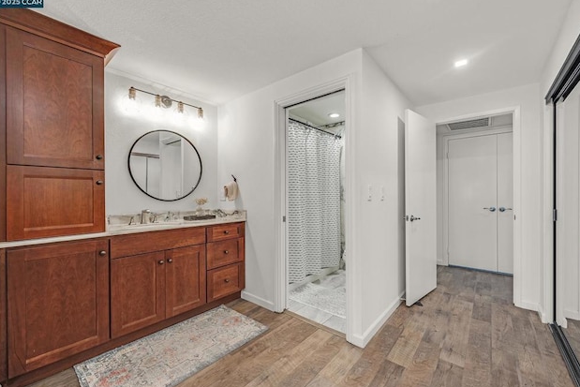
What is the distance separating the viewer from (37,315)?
1594 millimetres

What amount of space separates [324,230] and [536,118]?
268cm

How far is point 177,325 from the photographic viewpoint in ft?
7.46

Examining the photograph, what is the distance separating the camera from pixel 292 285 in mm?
3208

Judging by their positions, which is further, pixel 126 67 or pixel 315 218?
pixel 315 218

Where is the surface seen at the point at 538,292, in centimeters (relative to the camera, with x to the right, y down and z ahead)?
(251, 100, 249)

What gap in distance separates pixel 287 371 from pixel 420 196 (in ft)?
7.25

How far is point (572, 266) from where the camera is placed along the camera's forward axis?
6.64 feet

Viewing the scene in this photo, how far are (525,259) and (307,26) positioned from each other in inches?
122

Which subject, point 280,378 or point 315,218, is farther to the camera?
point 315,218

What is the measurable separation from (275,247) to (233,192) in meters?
0.85

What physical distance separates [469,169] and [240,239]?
364 centimetres

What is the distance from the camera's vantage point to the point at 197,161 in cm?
302

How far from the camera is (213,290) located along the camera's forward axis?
8.37 feet

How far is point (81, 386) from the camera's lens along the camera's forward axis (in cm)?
157

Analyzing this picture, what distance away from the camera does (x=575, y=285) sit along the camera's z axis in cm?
200

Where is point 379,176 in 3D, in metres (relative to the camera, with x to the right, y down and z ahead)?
(0.82, -0.15, 2.29)

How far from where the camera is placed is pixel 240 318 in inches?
94.1

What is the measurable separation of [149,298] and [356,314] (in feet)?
5.60

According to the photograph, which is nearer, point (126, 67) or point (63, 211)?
point (63, 211)

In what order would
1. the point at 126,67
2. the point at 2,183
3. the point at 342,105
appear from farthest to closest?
1. the point at 342,105
2. the point at 126,67
3. the point at 2,183

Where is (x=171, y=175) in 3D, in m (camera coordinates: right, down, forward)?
(-1.32, -0.20, 2.80)

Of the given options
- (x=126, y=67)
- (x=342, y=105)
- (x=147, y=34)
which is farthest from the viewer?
(x=342, y=105)
